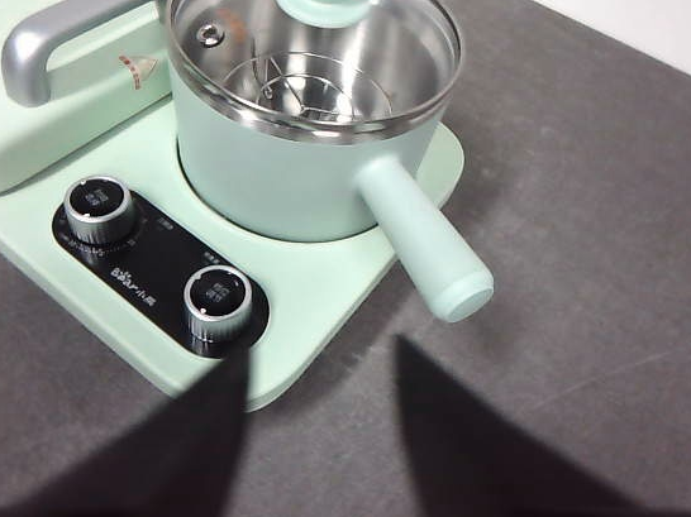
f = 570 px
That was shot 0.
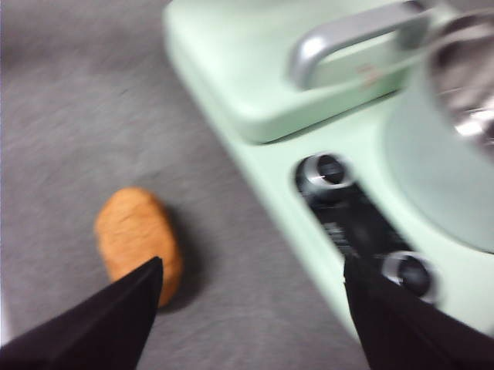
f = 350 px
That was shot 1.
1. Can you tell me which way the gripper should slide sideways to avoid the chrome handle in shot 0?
right
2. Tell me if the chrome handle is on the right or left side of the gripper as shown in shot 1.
right
